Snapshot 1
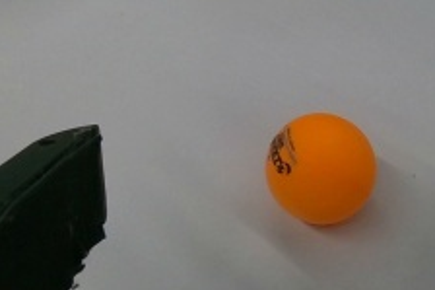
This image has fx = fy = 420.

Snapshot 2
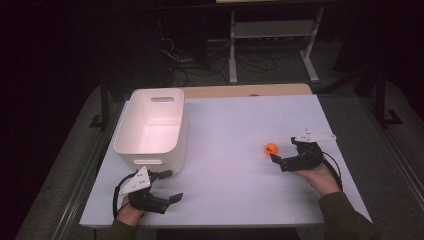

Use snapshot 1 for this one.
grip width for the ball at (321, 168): 3.8 cm.
